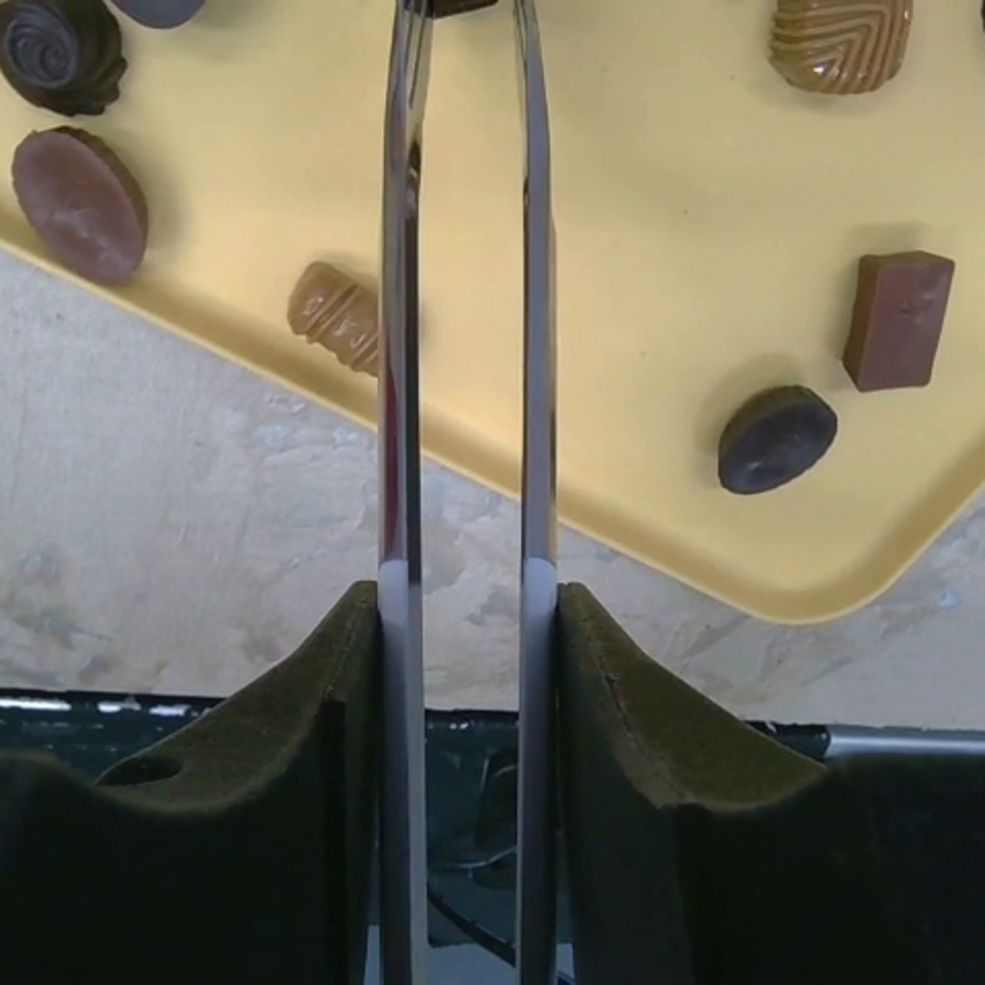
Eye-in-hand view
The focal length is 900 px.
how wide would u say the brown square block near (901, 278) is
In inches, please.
Something like 1 in.
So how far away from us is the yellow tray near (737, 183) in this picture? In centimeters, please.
23 cm.
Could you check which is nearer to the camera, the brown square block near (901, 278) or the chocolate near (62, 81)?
The chocolate is closest.
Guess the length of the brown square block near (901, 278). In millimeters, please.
Roughly 37 mm.
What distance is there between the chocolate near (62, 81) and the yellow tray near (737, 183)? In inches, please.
I get 6 in.
